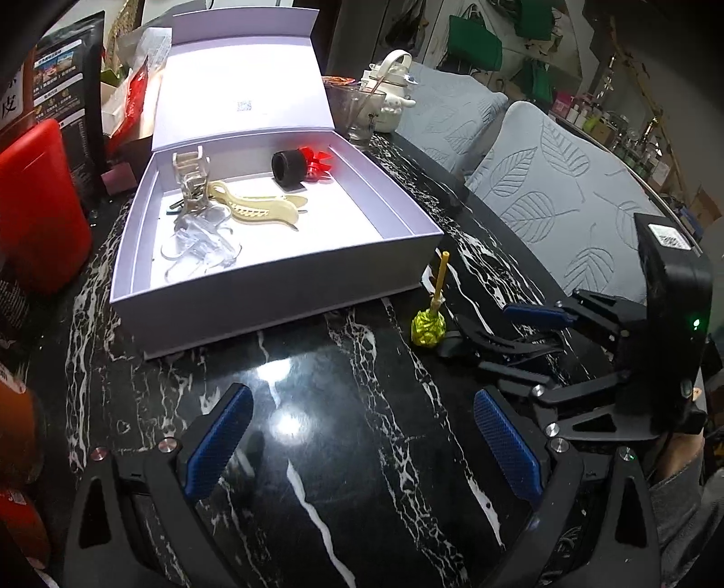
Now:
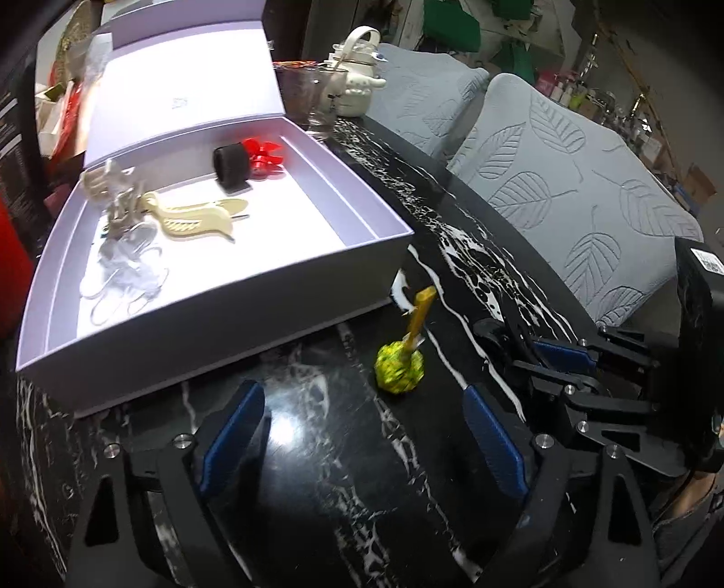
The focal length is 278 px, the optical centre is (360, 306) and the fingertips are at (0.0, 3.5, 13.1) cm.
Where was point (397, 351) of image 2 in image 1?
[425, 312]
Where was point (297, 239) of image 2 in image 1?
[347, 232]
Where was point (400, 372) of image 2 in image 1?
[427, 325]
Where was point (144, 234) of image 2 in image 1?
[218, 215]
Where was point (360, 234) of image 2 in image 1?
[399, 231]
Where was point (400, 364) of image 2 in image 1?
[427, 320]
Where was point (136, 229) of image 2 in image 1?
[209, 210]
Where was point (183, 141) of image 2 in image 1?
[246, 141]
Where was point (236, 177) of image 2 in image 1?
[292, 178]
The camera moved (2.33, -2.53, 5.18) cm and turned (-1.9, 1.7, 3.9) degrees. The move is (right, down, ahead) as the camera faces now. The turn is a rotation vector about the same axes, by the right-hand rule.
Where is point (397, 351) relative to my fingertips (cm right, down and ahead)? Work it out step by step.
In image 1: (425, 312)
Lens distortion: small
Corrected for the turn = (425, 312) rotated by (1.9, -1.7, -3.9) degrees = (416, 299)
Parallax in y = 299 - 351 = -52 px
Pixels from centre = 299 - 306 = -7 px
Depth = (focal length * move down - pixels from centre * move ahead) / parallax = (278 * (-2.53) - (-7) * 5.18) / (-52) = (-703.34 - (-36.26)) / (-52) = -667.08 / (-52) = 12.8 cm
Right of the camera = (x - centre x) * depth / focal length = (397 - 360) * 12.8 / 278 = 1.7 cm
Down from the camera = (y - centre y) * depth / focal length = (351 - 306) * 12.8 / 278 = 2.1 cm
From the fingertips = (right, down, depth) - fingertips = (1.7, 2.1, 12.8) - (0.0, 3.5, 13.1) = (1.7, -1.4, -0.3) cm
If I closed now, would that point be between the fingertips? maybe
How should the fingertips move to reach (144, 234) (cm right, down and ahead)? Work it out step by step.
In image 1: (218, 215)
Lens distortion: too large to triangulate
Estimated depth: about 16.4 cm
Right of the camera: about -17.0 cm
Down from the camera: about -5.6 cm
From the fingertips = (right, down, depth) - fingertips = (-17.0, -5.6, 16.4) - (0.0, 3.5, 13.1) = (-17.0, -9.1, 3.3) cm
If I closed now, would that point be between the fingertips? no
